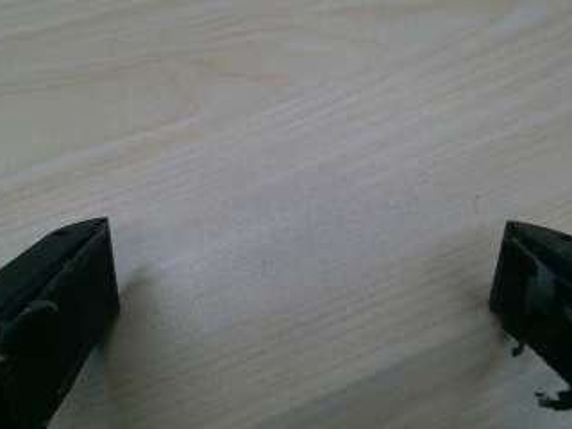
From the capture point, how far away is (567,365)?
0.235 feet

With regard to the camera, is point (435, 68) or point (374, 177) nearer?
point (374, 177)

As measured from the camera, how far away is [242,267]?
105 mm

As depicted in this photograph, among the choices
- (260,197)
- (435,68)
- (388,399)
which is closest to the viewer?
(388,399)

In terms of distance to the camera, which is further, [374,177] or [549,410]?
[374,177]

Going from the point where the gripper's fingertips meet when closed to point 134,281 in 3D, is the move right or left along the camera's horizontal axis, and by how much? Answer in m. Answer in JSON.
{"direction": "left", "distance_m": 0.045}

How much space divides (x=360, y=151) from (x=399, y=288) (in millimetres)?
44

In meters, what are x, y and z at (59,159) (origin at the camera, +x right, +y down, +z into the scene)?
(-0.070, -0.017, 0.117)

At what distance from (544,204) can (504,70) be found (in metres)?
0.053

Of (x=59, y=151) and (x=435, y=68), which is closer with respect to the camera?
(x=59, y=151)

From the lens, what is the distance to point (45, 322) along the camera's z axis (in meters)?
0.062

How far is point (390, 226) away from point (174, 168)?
6.6cm

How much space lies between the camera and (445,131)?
0.127m

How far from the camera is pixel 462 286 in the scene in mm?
105

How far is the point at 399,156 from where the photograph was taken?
4.82 inches

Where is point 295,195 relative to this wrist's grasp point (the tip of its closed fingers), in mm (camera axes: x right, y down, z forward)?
(-2, -13, 1)

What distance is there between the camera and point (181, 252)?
0.348ft

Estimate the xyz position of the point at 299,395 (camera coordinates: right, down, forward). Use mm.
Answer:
(3, 43, 92)

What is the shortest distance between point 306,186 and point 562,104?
9.2 cm

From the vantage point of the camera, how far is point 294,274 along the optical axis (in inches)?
4.12

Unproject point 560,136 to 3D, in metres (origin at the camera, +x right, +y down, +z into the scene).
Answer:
(0.088, -0.025, 0.127)

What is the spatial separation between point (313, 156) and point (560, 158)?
0.252 feet

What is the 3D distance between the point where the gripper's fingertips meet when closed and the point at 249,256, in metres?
0.017

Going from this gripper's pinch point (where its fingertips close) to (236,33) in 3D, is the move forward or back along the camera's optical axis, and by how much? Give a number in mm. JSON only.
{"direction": "forward", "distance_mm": 30}

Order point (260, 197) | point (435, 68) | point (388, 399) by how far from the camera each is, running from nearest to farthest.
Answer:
point (388, 399), point (260, 197), point (435, 68)

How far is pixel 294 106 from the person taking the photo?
129 millimetres

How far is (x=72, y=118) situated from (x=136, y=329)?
74 millimetres
